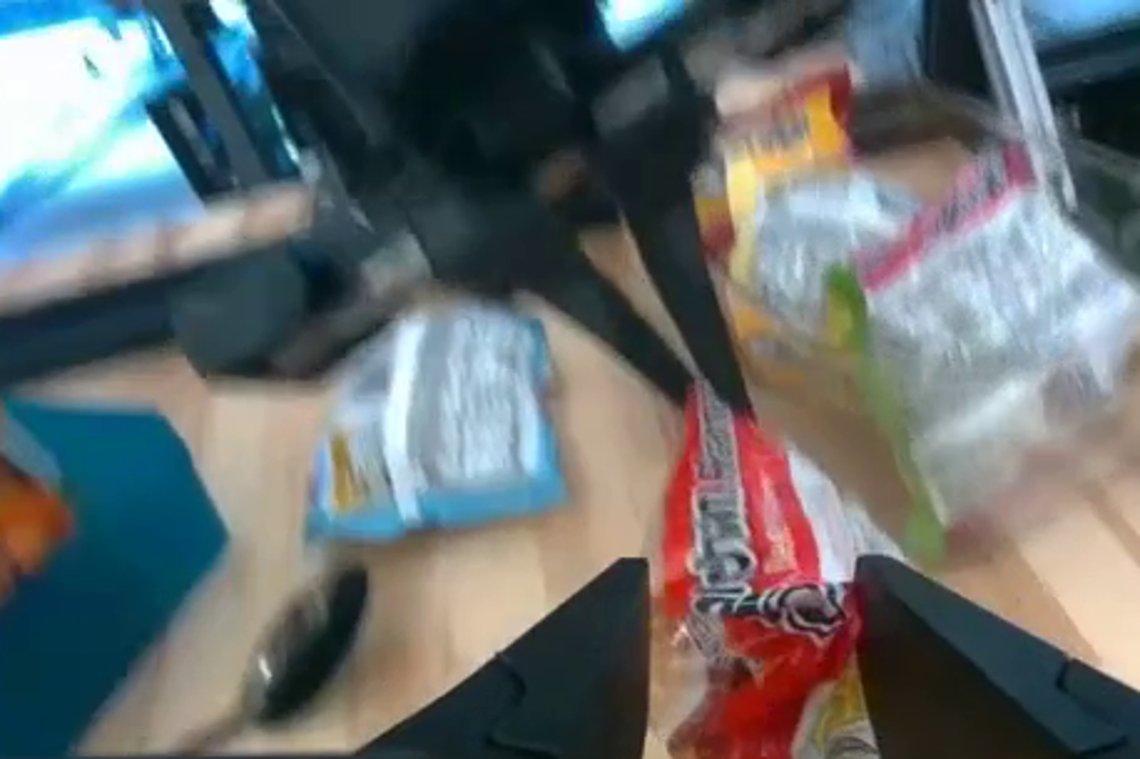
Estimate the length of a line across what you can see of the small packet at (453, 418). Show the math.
Real span: about 9.6 cm
Edge pixels: (328, 433), (543, 408)
Span in the image = sqrt((543 - 328)^2 + (433 - 408)^2) = 216 px
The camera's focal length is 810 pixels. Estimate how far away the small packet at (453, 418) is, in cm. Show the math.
Distance = focal length * real span / span in the image = 810 * 9.6 / 216 = 36.0 cm
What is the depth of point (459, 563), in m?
0.340
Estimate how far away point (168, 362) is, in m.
0.484
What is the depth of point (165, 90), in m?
2.047
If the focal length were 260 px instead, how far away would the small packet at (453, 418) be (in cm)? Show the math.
Distance = focal length * real span / span in the image = 260 * 9.6 / 216 = 11.6 cm
